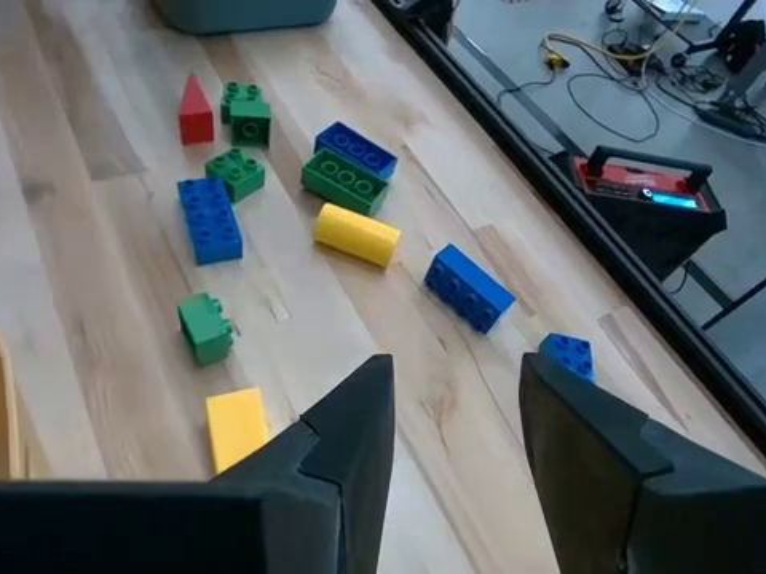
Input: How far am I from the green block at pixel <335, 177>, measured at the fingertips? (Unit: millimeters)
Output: 336 mm
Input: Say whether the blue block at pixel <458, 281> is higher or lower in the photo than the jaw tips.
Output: higher
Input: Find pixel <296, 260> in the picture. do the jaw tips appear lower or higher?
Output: lower
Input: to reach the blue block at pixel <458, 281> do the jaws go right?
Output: yes
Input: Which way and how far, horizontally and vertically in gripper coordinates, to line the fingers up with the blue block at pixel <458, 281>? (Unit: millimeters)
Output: right: 28 mm and down: 71 mm
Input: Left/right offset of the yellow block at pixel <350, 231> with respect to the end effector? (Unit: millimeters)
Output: left: 51 mm
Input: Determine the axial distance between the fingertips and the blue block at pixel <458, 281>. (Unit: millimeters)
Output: 258 mm
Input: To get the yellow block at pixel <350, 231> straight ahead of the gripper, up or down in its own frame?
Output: down
